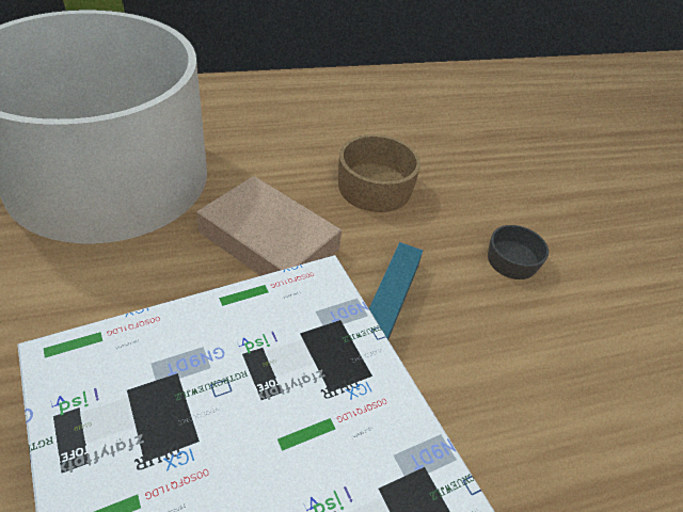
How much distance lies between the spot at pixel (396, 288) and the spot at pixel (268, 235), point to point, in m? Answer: about 0.085 metres
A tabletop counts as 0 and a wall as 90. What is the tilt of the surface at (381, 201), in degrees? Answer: about 86 degrees
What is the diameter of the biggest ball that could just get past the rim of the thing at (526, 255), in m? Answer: about 0.035 metres
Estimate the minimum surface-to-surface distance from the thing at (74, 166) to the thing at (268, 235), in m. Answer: about 0.021 metres
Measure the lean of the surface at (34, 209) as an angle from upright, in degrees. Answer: about 0 degrees
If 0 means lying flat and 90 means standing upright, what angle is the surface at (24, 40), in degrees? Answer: about 90 degrees
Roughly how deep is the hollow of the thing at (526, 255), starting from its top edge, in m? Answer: about 0.012 metres
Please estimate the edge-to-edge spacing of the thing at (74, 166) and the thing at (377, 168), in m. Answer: about 0.095 metres
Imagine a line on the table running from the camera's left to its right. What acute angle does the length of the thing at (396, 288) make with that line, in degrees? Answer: about 69 degrees
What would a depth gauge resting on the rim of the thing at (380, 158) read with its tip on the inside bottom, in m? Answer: about 0.024 metres
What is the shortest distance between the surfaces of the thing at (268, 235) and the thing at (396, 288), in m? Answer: about 0.036 metres
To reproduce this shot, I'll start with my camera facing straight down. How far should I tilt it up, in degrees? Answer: about 44 degrees
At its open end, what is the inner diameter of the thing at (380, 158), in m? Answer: about 0.053 metres
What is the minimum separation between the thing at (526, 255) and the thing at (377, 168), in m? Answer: about 0.065 metres
